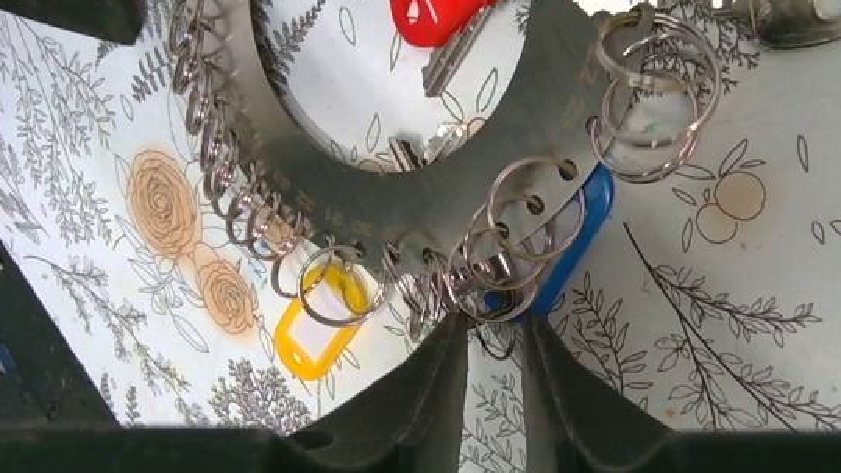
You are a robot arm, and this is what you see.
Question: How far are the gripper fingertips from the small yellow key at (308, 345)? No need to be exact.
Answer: Around 3 inches, I'd say.

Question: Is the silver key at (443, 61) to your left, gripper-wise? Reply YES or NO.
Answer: YES

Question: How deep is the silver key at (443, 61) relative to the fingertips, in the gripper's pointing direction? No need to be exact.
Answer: 2 inches along the approach axis.

